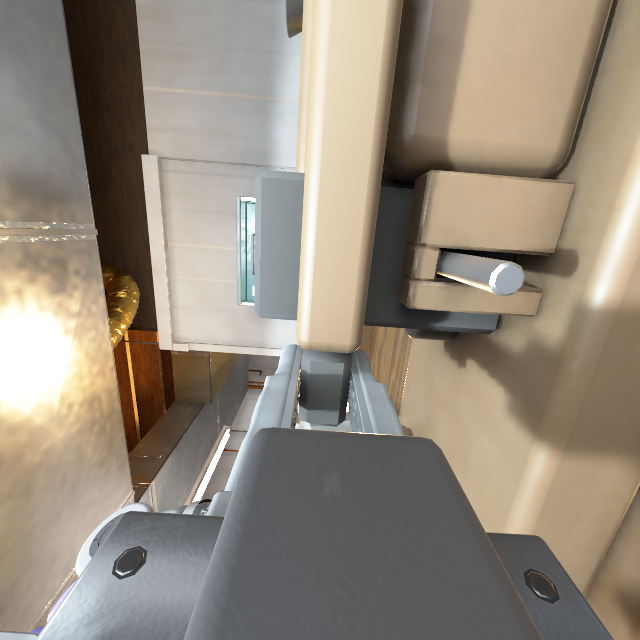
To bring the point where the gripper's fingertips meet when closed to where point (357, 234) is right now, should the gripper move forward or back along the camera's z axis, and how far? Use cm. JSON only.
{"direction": "back", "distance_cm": 5.7}

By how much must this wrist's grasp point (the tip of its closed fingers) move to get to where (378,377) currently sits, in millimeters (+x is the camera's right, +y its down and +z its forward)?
(141, 118, 544)

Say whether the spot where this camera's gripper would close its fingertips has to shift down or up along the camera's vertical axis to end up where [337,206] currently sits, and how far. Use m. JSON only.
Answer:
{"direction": "up", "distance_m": 0.065}

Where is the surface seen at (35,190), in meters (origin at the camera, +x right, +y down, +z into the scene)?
(-0.929, -0.423, 0.950)

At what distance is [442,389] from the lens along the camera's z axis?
9.48 inches

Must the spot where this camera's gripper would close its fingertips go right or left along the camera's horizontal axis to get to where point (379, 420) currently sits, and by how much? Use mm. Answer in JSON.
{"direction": "right", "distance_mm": 19}

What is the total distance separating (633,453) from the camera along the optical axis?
0.13 meters

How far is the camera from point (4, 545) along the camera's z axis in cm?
92.7

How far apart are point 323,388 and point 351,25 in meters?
0.13

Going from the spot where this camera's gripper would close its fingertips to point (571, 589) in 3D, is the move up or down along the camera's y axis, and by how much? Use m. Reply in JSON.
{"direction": "down", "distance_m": 0.021}

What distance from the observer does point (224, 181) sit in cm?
170.0

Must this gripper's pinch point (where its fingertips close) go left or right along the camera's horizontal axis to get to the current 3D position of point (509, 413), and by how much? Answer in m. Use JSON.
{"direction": "right", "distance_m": 0.101}

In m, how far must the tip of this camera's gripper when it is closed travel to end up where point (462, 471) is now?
0.13

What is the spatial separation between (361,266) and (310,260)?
20mm

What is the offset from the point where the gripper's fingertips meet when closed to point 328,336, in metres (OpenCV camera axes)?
(0.001, -0.016, -0.045)

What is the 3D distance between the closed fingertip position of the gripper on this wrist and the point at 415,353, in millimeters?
175

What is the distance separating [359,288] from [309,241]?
0.03 metres

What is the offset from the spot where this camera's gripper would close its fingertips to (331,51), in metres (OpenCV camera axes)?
(0.001, -0.110, -0.073)

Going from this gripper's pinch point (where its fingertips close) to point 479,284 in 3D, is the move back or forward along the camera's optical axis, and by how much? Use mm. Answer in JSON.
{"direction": "back", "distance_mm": 60}

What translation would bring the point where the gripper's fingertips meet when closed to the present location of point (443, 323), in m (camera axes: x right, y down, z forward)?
(0.069, -0.021, 0.000)
